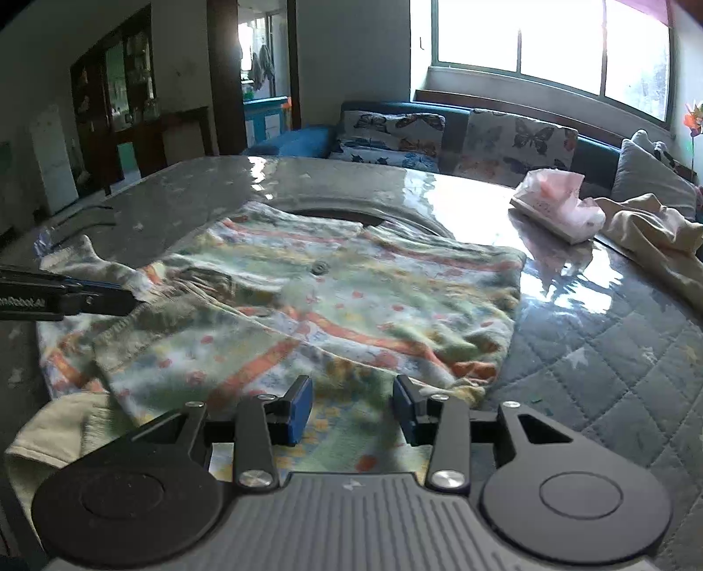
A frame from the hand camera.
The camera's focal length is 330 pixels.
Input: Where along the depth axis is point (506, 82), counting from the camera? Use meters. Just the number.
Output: 1.899
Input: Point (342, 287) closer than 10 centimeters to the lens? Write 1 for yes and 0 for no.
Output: 0
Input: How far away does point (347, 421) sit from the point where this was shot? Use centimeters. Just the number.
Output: 15.9
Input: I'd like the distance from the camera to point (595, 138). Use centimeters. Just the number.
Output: 158.3
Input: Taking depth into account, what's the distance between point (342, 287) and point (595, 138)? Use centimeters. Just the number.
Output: 232.1
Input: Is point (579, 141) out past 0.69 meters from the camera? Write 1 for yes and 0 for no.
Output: 1
